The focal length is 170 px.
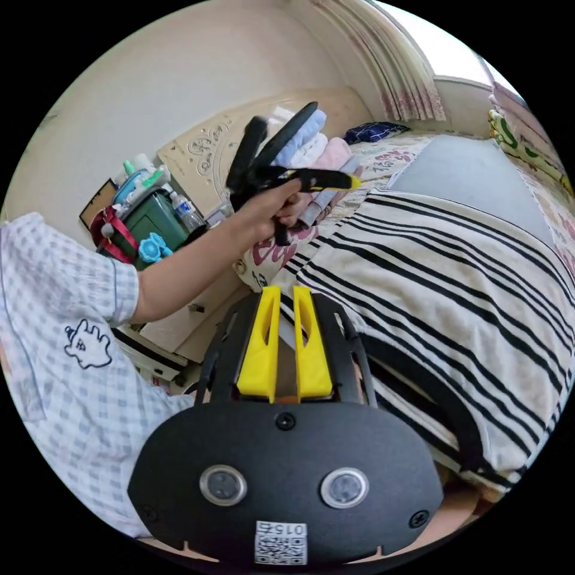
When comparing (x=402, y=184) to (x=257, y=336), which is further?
(x=402, y=184)

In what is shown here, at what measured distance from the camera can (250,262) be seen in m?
0.482

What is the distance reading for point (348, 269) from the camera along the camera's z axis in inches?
9.55

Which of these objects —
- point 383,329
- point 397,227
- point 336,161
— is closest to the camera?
point 383,329

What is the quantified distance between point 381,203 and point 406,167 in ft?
1.179

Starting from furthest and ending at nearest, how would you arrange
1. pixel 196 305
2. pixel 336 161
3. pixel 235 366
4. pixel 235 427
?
1. pixel 196 305
2. pixel 336 161
3. pixel 235 366
4. pixel 235 427

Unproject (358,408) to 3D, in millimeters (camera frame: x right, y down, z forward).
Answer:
(25, 39, 46)

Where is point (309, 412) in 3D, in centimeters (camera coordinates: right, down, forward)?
(0.8, 3.9, 4.6)

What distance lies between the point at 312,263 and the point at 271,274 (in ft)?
0.419

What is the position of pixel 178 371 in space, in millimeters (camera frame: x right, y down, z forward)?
(-700, 518, 912)

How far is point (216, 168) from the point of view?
87.5 centimetres

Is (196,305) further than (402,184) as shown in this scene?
Yes

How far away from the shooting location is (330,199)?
439mm

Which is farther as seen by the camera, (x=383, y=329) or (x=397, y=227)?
(x=397, y=227)

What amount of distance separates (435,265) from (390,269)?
63 millimetres

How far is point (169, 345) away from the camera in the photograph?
2.238 feet

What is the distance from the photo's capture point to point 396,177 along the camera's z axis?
15.33 inches

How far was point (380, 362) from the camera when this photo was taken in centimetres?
14.9

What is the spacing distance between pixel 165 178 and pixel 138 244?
364 millimetres

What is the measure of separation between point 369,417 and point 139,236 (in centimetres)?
99.8

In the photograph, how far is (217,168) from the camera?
875 millimetres

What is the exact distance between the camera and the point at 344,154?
446 millimetres
